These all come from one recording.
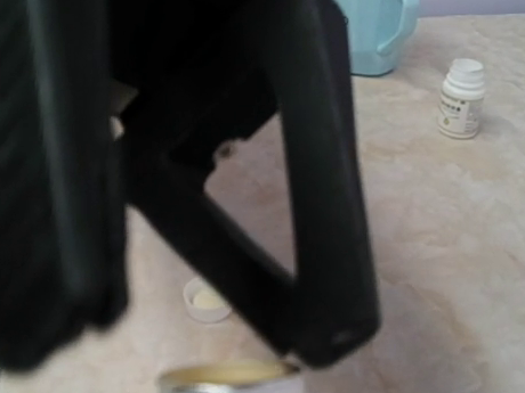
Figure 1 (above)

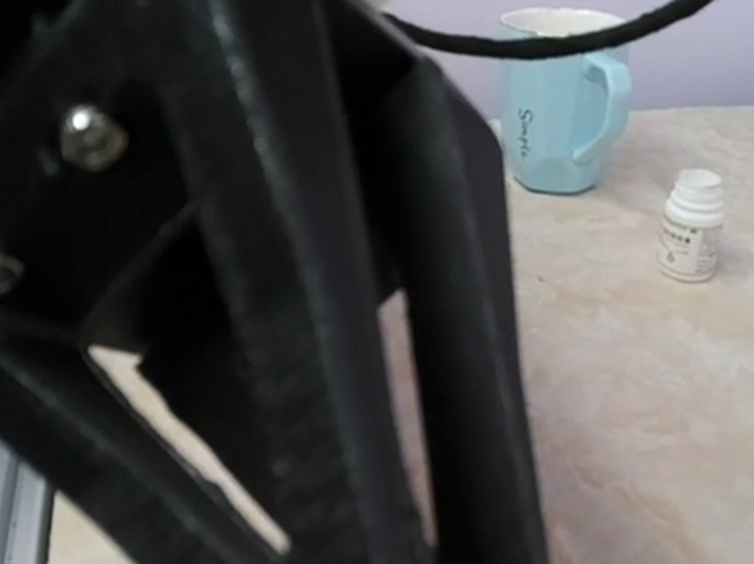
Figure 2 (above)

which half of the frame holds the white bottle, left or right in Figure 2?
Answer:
Right.
